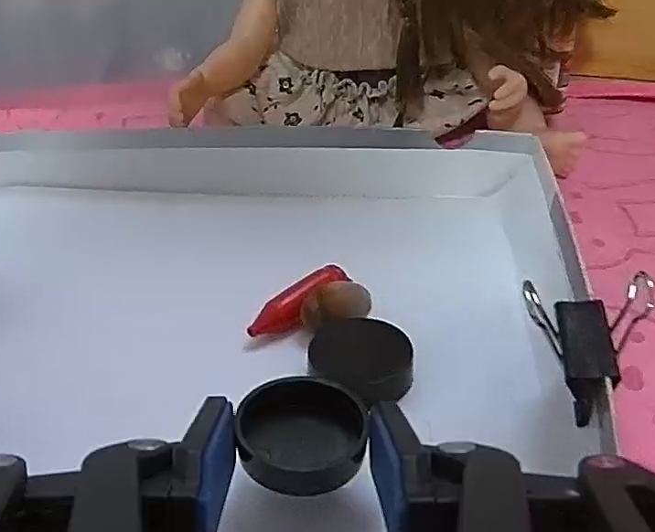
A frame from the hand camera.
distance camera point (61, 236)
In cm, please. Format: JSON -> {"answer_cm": 29.9}
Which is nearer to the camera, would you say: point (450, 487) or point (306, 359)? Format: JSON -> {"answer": "point (450, 487)"}
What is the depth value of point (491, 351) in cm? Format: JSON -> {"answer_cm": 22.5}
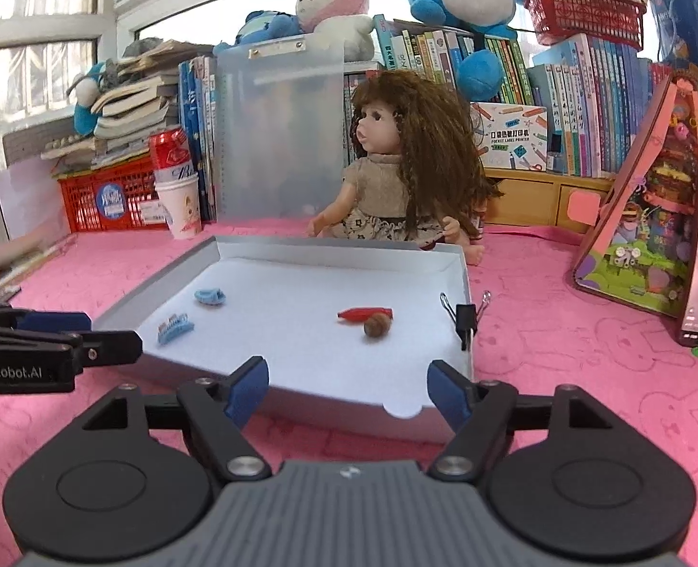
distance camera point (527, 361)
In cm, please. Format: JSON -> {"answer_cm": 24.8}
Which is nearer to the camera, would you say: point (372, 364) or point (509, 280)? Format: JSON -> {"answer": "point (372, 364)"}
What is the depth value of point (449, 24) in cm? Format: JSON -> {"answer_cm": 44.3}
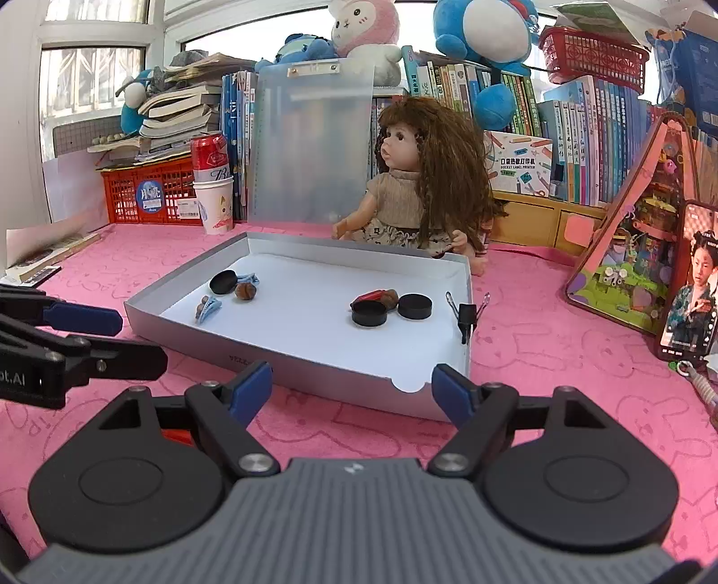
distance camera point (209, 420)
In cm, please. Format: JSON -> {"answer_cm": 7.0}
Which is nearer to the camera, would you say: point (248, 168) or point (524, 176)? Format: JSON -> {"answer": "point (524, 176)"}
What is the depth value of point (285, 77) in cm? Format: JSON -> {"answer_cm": 51.6}
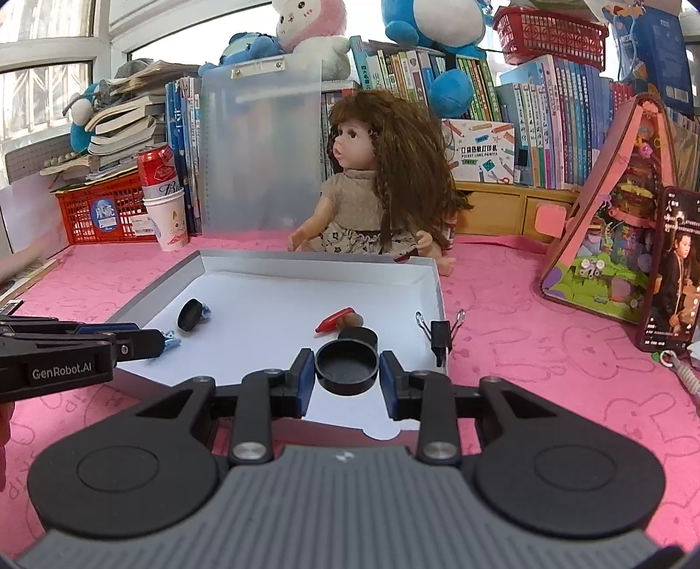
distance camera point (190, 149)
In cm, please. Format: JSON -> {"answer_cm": 50.7}
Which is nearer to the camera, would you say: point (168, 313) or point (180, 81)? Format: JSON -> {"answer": "point (168, 313)"}
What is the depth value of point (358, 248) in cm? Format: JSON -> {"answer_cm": 44.2}
